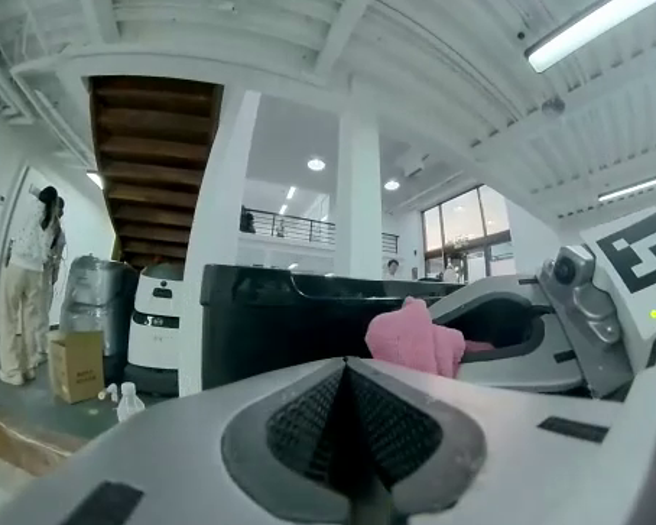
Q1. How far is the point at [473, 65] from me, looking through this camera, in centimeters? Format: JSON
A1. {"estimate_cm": 114.2}

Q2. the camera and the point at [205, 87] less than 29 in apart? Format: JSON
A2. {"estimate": false}

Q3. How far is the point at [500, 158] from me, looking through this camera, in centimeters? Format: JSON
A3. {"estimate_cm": 216.9}

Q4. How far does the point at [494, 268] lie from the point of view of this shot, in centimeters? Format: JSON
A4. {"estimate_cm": 533.6}

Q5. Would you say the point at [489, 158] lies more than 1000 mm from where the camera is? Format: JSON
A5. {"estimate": true}

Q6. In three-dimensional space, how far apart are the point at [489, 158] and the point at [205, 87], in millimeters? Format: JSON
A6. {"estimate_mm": 3120}

